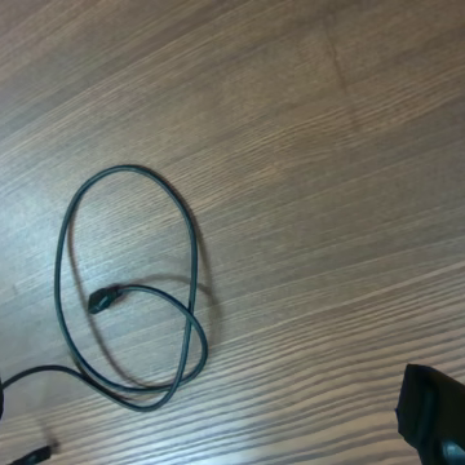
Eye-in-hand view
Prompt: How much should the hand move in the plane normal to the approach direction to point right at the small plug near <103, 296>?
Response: 0.104 meters to the left, then 0.158 meters down

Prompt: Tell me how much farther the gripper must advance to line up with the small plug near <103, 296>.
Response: 0.276 meters

